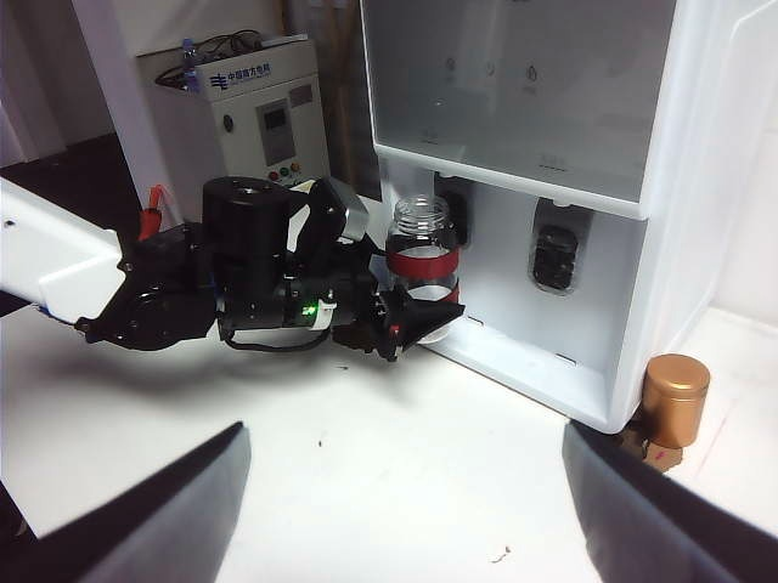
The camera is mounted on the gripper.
To center the gripper on the bottle at (422, 249), go left or right?
Answer:
right
Compute the distance along the gripper's forward axis from the finger tips to the bottle at (422, 249). [mm]
Answer:
about 344 mm
